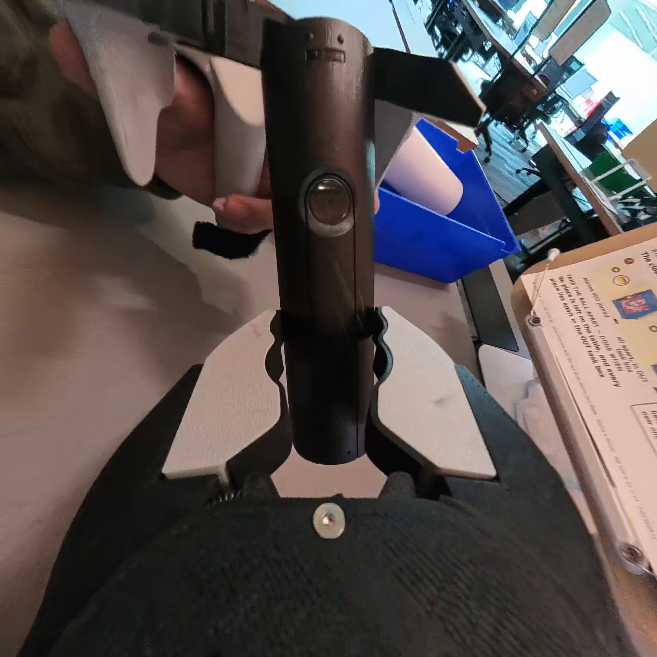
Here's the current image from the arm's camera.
**Question:** In terms of depth, which comes first from the camera: pixel <514, 527> or pixel <482, 147>?
**Answer:** pixel <514, 527>

**Question:** How far is pixel <473, 119> away from pixel <147, 384>? Answer in millimetres. Digits only.
**Answer:** 235

**Question:** Find out if pixel <645, 405> is farther than 100 mm from the camera
(Y/N)
**Answer:** Y

**Question:** What is the depth value of pixel <473, 119>? Answer in millimetres. Digits only.
**Answer:** 98

**Question:** how far between pixel <565, 166> and pixel <514, 527>
Answer in millimetres. Digits only.
**Answer:** 2112

